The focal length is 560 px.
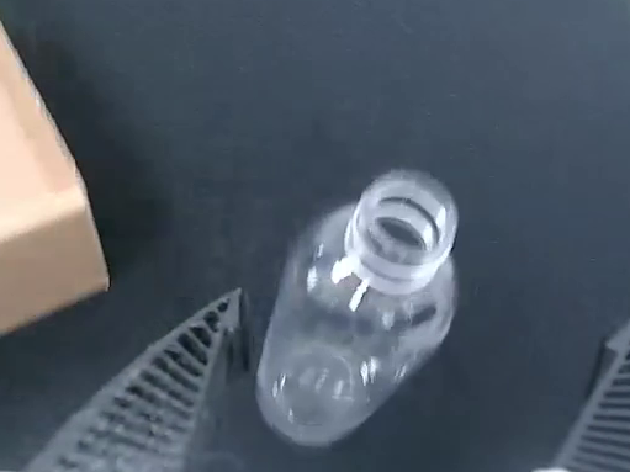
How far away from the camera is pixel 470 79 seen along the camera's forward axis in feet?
0.938

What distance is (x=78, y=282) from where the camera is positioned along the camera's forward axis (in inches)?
7.52

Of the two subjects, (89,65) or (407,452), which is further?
(89,65)

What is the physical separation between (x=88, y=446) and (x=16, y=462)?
108 mm

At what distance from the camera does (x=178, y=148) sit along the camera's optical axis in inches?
9.51

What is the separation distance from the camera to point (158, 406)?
0.328 ft

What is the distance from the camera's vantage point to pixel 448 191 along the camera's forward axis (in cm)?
24.9

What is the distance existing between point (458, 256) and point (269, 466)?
111 mm

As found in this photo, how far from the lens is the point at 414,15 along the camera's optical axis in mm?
305

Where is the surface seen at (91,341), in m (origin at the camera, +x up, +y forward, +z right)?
(-0.037, 0.195, -0.078)

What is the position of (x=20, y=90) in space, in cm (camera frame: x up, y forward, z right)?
(5.3, 20.3, -10.7)

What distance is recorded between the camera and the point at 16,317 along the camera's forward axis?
0.619ft

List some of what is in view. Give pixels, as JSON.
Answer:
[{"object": "uncapped bottle", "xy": [355, 313]}]

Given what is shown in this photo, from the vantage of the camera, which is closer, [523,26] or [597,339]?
[597,339]

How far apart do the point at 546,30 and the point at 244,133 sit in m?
0.185

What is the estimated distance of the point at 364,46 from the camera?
288mm

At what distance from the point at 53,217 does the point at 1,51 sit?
0.092m
